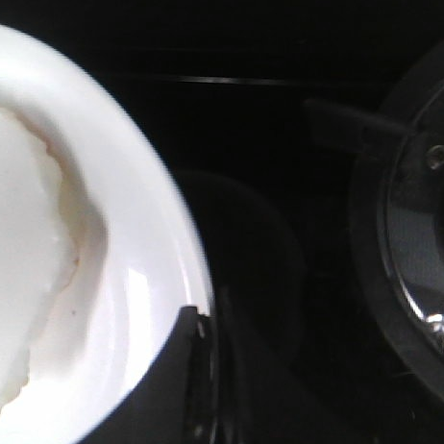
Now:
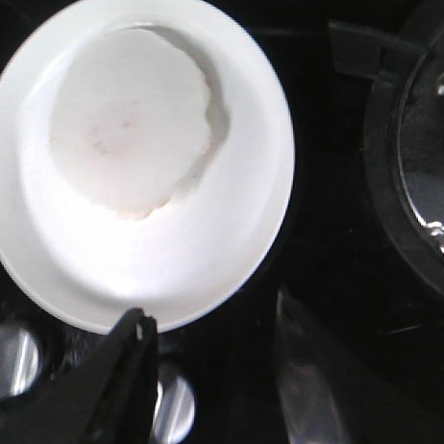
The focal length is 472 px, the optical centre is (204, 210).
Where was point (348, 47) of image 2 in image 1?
[323, 123]
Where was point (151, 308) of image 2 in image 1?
hidden
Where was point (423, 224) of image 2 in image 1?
[422, 318]
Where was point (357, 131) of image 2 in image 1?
[341, 208]
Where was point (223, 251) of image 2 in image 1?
hidden
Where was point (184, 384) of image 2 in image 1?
out of view
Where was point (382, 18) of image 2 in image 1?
[363, 85]
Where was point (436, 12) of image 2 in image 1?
[422, 79]
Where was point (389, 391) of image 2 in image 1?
on the gripper
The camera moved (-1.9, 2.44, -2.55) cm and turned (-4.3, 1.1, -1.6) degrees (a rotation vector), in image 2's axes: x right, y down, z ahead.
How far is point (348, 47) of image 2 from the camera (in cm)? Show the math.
In image 1: (323, 123)
Lens distortion: small
With the camera's turn undone = (323, 123) rotated by (4.3, -1.1, 1.6) degrees = (318, 90)
Disparity in y = 90 − 47 = 43 px
Pixels from centre = 90 − 210 = -120 px
Depth = (focal length × move down − pixels from centre × move ahead) / disparity = (472 × 2.44 − (-120) × (-2.55)) / 43 = (1151.68 − 306) / 43 = 845.68 / 43 = 19.7 cm
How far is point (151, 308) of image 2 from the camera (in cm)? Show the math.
In image 1: hidden, so can't triangulate
Estimated depth ≈ 24.9 cm
